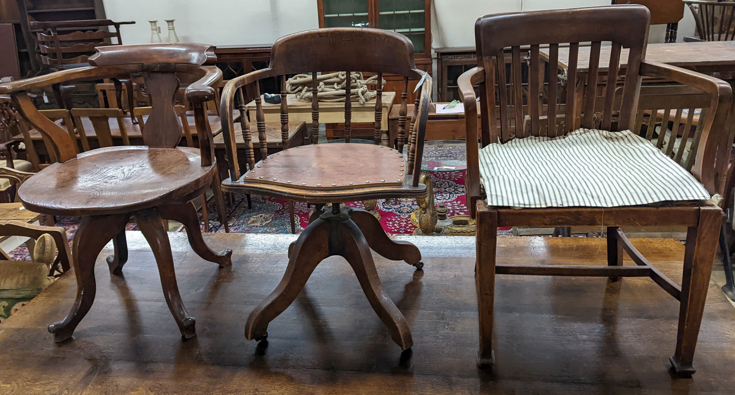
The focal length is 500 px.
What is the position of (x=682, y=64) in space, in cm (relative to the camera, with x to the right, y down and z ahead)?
(138, -58, 218)

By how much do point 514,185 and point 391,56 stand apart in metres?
0.63

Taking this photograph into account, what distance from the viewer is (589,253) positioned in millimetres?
1823

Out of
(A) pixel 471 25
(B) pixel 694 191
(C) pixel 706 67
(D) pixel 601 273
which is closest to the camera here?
(B) pixel 694 191

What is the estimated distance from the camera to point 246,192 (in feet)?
4.31

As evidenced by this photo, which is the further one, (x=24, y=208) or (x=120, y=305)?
(x=24, y=208)

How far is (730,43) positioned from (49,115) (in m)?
3.84

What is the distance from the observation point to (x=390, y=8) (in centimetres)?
495

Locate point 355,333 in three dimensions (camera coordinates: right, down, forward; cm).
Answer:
(-4, 40, 148)

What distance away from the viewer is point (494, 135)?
1.62 metres

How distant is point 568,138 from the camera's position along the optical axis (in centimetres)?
157

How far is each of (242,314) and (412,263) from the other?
1.99 ft

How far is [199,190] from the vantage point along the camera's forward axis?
57.2 inches

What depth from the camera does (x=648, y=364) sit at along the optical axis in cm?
131

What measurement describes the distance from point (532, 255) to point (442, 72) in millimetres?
3464

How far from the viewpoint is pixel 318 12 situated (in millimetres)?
5219

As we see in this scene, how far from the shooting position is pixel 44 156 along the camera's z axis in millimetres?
3721

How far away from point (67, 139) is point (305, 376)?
1091 mm

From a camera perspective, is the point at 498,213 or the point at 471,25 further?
the point at 471,25

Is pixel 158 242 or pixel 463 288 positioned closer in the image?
pixel 158 242

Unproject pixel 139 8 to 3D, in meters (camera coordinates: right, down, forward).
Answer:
(-2.57, -2.13, 5.60)

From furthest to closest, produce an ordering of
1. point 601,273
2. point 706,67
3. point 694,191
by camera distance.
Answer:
point 706,67 → point 601,273 → point 694,191

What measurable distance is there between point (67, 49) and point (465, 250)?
14.4ft
